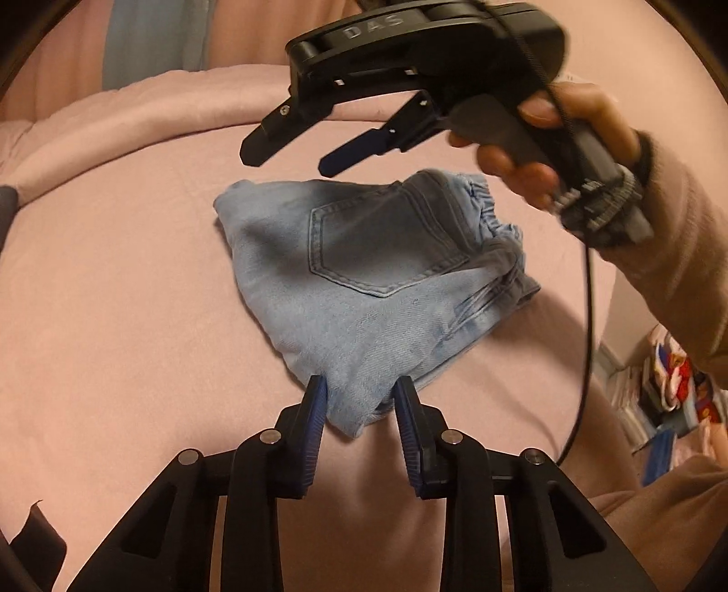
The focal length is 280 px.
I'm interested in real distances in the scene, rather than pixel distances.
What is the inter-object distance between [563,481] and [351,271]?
14.5 cm

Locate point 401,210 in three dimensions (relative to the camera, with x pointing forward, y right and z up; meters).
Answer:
(0.183, 0.027, 0.068)

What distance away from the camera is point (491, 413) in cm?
15.5

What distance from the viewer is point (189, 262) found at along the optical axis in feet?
0.585

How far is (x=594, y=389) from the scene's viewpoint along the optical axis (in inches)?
7.44

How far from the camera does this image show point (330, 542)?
0.092m

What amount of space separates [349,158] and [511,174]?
9.8 centimetres

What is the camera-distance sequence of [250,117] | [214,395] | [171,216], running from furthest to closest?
[250,117], [171,216], [214,395]

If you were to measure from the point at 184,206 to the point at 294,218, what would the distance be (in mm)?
142

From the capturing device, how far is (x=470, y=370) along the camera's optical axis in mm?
173

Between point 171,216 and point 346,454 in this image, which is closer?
point 346,454

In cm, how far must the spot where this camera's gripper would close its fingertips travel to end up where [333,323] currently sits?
3.3

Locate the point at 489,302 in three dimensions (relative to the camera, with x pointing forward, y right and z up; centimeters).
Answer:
(16.8, 8.2, 0.5)

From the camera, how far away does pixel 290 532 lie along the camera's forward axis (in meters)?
0.092

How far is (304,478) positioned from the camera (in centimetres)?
6.5

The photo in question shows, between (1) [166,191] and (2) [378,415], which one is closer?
(2) [378,415]

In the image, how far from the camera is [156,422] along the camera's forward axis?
10.5cm

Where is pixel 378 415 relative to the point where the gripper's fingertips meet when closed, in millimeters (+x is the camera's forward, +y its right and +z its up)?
(3, 9, -18)

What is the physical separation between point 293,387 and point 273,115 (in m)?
0.125

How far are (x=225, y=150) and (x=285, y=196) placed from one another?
10.16 inches

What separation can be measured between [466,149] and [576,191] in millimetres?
697

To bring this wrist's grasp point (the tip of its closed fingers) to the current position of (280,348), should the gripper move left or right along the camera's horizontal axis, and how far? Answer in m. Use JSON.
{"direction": "left", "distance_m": 0.042}

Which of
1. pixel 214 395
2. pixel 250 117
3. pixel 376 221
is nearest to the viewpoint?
pixel 214 395

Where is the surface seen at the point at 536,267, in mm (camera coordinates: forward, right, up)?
(300, 218, 54)

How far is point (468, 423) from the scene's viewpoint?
147 millimetres

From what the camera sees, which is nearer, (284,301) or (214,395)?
(214,395)

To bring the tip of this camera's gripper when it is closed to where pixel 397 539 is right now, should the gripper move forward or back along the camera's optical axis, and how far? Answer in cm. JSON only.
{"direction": "back", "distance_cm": 3.3}
